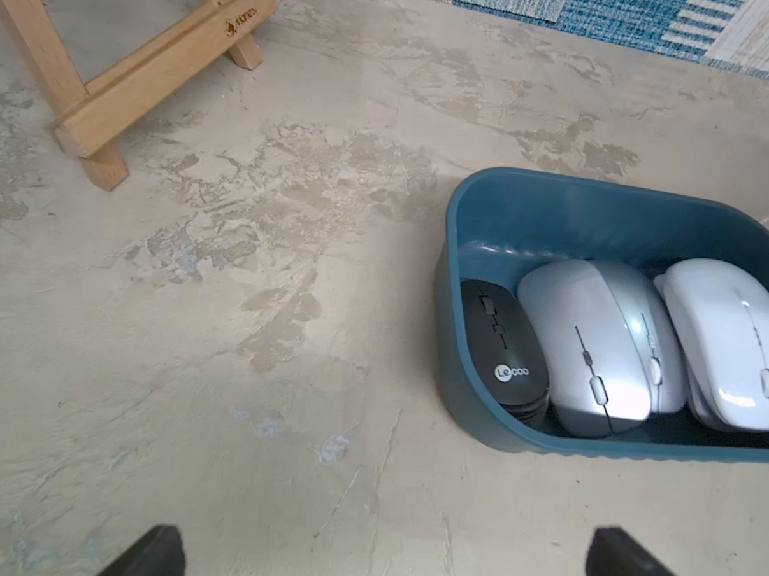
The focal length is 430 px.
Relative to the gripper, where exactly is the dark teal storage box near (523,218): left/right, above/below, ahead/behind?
9.1 centimetres to the right, 0.5 centimetres up and 22.5 centimetres forward

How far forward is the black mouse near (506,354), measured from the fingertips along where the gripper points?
14.5 centimetres

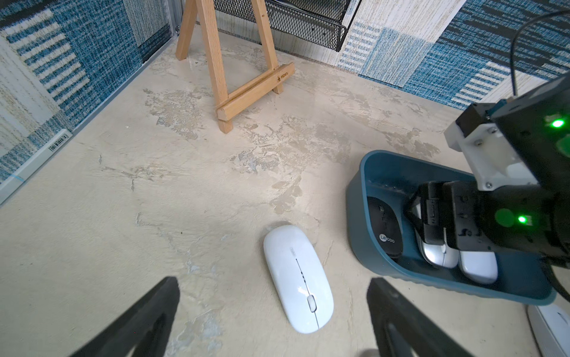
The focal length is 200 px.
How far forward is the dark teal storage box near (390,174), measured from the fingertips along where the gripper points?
22.2 centimetres

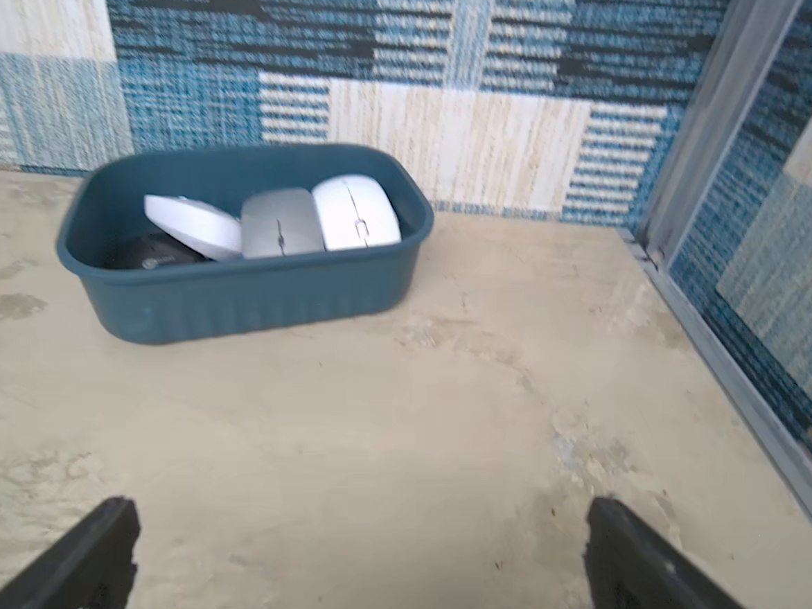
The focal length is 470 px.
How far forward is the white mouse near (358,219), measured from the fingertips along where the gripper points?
26.7 centimetres

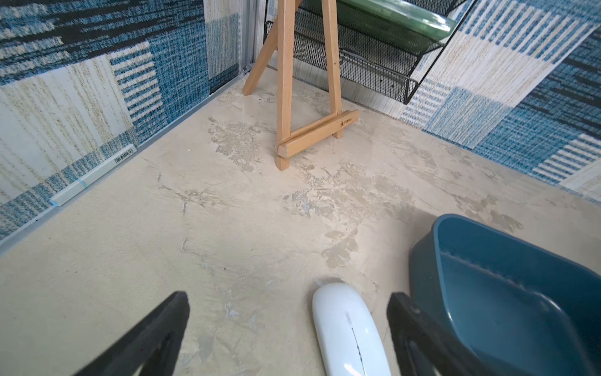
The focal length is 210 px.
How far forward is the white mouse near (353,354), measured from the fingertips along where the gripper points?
4.0 centimetres

